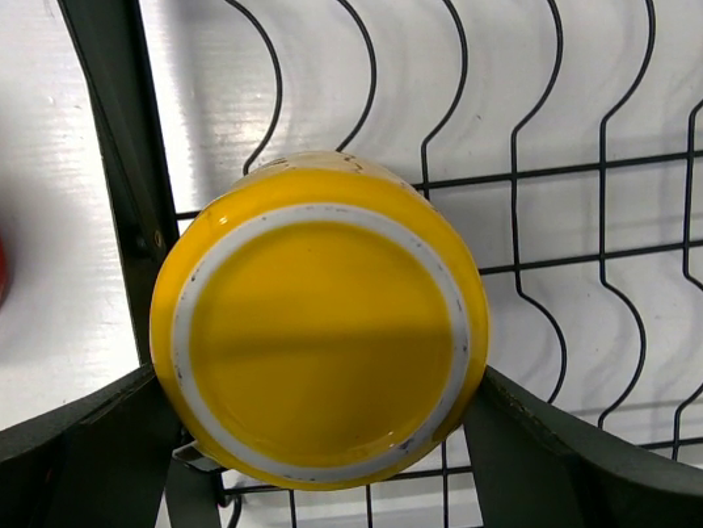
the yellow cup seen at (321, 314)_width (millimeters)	77
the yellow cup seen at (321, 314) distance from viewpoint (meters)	0.12
